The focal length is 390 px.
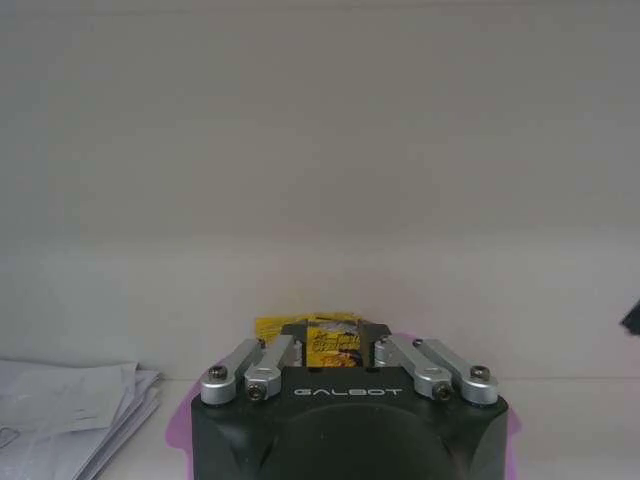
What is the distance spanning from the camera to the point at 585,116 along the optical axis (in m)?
0.350

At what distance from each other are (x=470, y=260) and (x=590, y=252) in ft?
0.389

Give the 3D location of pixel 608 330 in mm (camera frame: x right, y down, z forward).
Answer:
(306, 91, 403)

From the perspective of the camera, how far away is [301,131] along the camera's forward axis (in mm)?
359

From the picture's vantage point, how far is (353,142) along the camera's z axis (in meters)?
0.361

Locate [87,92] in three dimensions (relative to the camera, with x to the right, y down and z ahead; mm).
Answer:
(-207, -138, 352)

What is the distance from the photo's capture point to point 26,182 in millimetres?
374

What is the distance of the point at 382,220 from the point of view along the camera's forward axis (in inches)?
15.05

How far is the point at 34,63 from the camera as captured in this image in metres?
0.345

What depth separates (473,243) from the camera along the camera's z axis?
0.385 metres

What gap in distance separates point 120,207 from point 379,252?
258 mm

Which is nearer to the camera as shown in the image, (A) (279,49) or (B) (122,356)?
(A) (279,49)

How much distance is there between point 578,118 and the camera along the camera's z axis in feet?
1.149

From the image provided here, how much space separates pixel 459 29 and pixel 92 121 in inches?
13.31

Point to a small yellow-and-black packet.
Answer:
[322,340]

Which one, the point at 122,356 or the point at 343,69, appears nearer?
the point at 343,69
